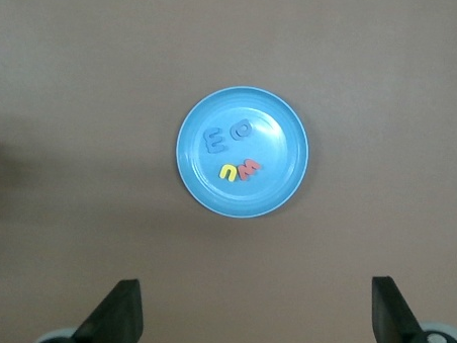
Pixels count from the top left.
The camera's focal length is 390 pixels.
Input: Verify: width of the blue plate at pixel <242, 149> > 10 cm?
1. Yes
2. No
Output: 1
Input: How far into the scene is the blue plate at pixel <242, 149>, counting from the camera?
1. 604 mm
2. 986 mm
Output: 1
